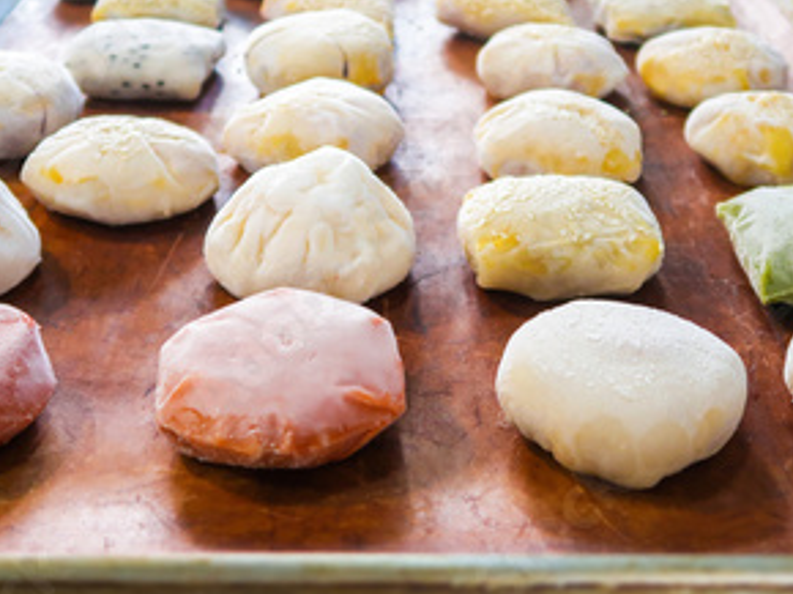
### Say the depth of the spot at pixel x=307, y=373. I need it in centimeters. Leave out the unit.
37.0

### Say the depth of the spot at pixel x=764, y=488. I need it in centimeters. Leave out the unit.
36.8

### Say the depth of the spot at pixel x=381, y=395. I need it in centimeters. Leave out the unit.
37.0

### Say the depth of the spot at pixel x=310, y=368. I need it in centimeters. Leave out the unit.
37.1

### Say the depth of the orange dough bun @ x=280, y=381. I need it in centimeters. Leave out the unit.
36.7

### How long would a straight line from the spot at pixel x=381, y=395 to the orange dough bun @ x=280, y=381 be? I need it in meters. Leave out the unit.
0.028

